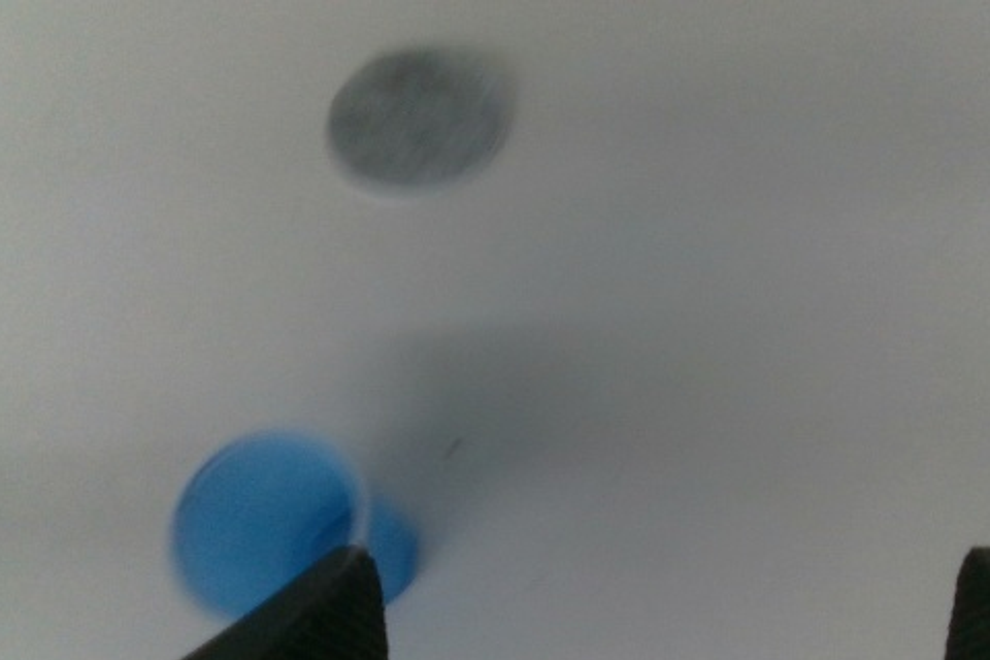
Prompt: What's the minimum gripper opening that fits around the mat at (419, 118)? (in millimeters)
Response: 96 millimeters

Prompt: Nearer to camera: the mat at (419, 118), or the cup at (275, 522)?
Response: the cup

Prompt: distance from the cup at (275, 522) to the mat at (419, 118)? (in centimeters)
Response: 21.4 centimeters

